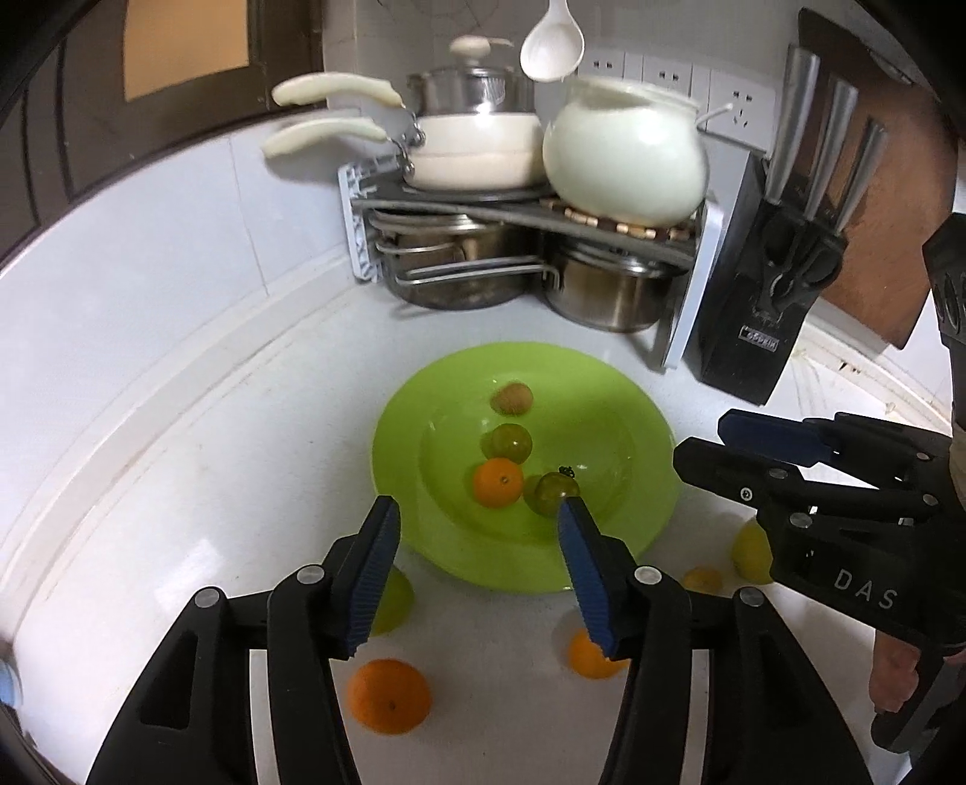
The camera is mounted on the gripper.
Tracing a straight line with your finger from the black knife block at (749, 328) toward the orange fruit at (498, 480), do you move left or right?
left
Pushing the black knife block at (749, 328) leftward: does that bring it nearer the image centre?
yes
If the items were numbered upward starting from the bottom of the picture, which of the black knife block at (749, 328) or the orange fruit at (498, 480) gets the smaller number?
the orange fruit
